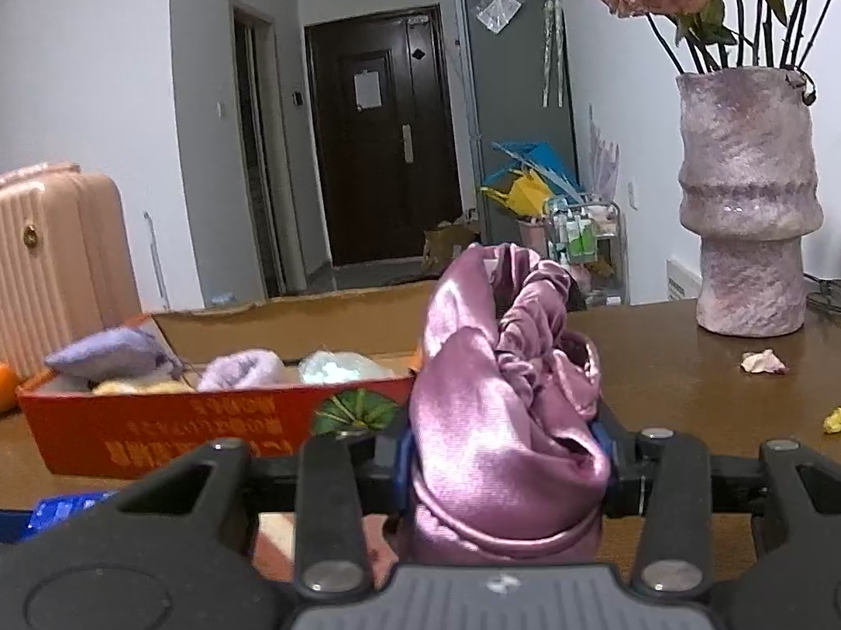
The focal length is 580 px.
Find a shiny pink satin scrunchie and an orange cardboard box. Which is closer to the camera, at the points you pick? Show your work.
Shiny pink satin scrunchie: at (510, 469), depth: about 9.7 cm
Orange cardboard box: at (84, 434), depth: about 32.5 cm
Compare the depths: 9.7 < 32.5
Closer to the camera: shiny pink satin scrunchie
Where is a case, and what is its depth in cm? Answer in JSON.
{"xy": [28, 269], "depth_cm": 47.4}
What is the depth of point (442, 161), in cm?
481.6
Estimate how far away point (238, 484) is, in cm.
7.7
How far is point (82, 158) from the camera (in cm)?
246.7
